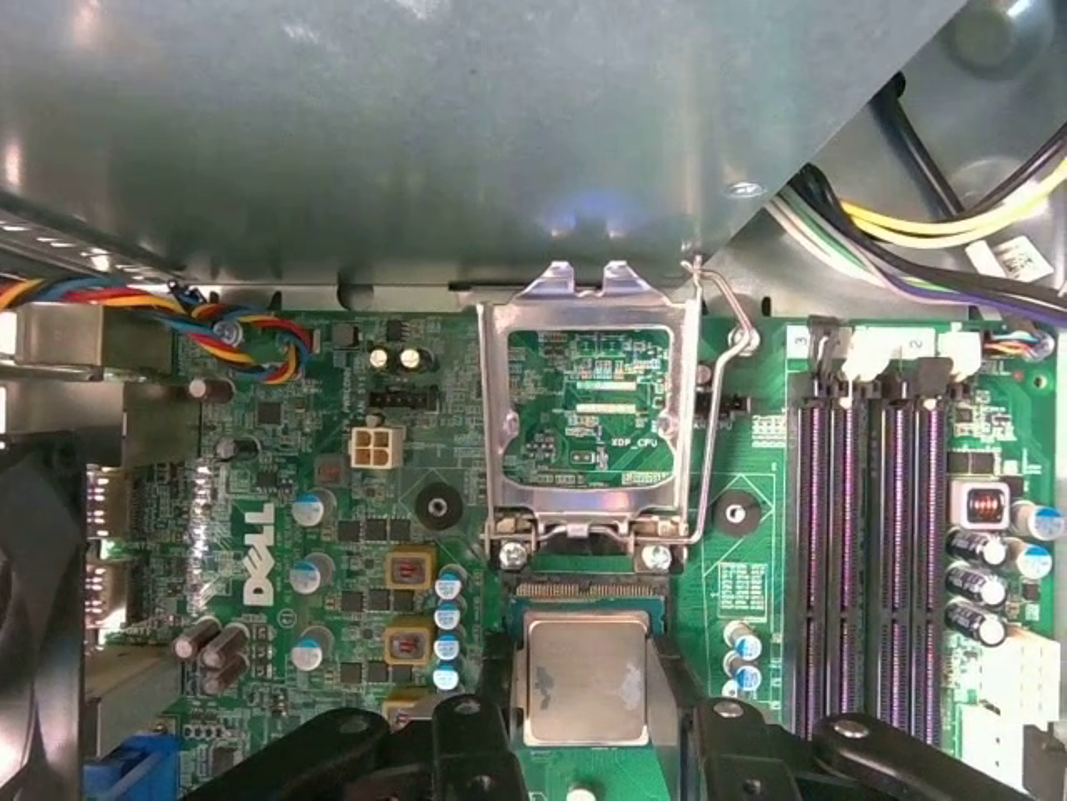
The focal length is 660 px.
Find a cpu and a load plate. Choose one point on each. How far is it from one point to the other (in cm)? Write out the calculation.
Cpu: pixel (586, 676), depth: about 15.7 cm
Load plate: pixel (586, 409), depth: about 16.5 cm
Difference across the image: about 6.4 cm
Depth difference = 16.5 - 15.7 = 0.8 cm
Total distance = sqrt(difference across the image^2 + depth difference^2) = sqrt(6.4^2 + 0.8^2) = 6.4 cm
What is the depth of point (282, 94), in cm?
7.2
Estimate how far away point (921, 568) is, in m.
0.158
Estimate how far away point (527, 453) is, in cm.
16.6
